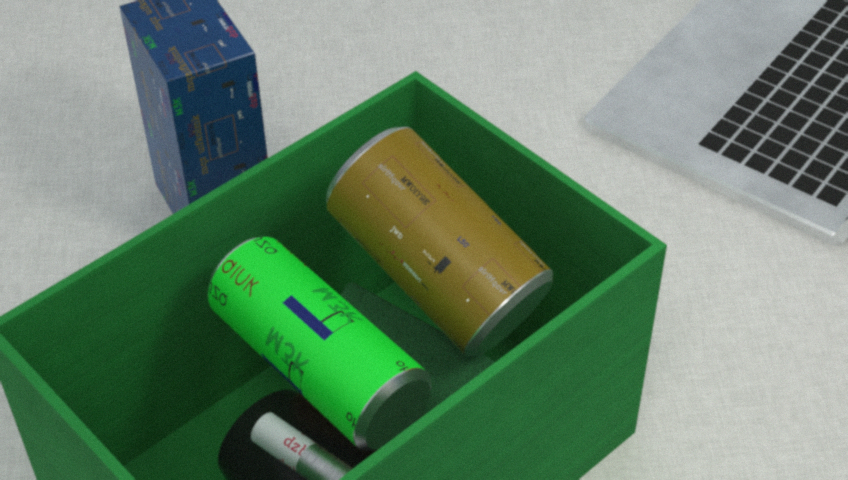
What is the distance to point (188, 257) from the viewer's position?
2.587ft

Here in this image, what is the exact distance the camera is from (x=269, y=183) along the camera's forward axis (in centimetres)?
80.3

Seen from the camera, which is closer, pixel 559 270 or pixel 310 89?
pixel 559 270

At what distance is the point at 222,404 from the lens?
885 mm

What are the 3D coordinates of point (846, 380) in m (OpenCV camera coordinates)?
(0.272, 0.090, 0.898)

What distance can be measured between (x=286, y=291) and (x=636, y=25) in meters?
0.521

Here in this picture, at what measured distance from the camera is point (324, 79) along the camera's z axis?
3.643ft

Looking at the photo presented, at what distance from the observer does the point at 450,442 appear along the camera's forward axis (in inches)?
27.37

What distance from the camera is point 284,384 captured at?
35.27 inches

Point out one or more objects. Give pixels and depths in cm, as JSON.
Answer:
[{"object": "box", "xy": [194, 95], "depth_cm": 87.6}]

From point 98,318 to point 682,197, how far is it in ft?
1.476

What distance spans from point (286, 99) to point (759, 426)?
44.8cm

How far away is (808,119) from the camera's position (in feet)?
3.455

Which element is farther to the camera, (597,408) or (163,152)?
(163,152)

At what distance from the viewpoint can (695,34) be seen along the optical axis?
3.697 ft

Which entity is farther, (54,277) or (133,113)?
(133,113)

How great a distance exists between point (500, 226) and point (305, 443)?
0.511ft

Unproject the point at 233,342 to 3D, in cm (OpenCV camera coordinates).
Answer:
(-11.8, 6.3, 86.3)
